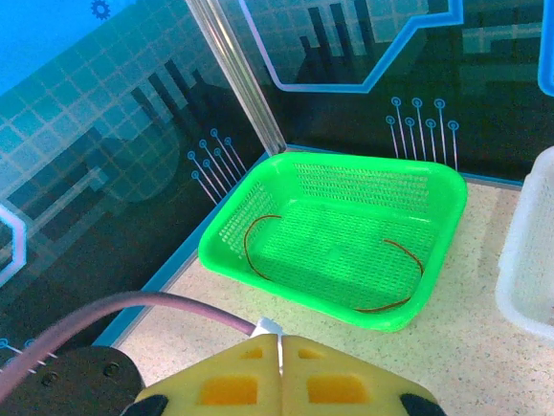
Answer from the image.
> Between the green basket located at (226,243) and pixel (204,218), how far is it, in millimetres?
209
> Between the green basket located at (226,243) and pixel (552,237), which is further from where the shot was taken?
green basket located at (226,243)
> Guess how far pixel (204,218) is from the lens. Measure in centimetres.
84.1
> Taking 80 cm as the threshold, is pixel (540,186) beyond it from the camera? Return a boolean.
false
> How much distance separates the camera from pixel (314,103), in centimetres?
75.8
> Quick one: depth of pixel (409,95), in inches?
23.8
